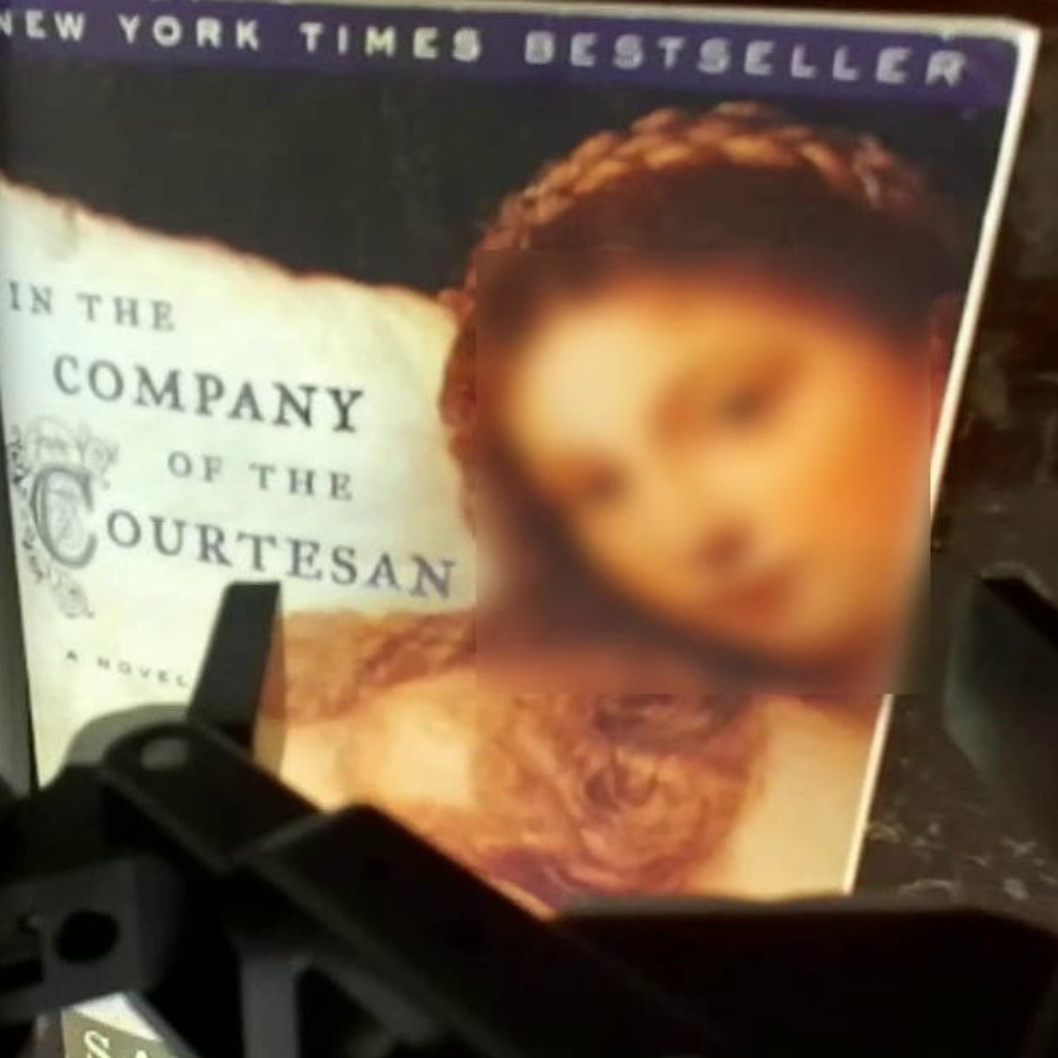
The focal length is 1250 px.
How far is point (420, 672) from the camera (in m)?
0.185
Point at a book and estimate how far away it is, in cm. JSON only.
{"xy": [485, 279], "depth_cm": 16.0}
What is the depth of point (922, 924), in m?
0.095
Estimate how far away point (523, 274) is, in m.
0.158
